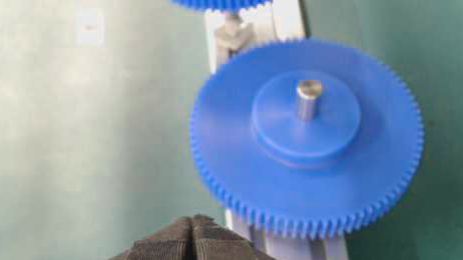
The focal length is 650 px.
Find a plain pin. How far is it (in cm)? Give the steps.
Position in the image: (310, 88)
Endpoints: (309, 80), (309, 121)
Size in pixels = 121 - 80 = 41 px
Actual size ≈ 2.0 cm
Depth = focal length * actual size / size in pixels = 650 * 2.0 / 41 = 31.7 cm
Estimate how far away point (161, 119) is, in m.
0.41
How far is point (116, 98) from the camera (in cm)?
41.4
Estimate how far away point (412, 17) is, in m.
0.43
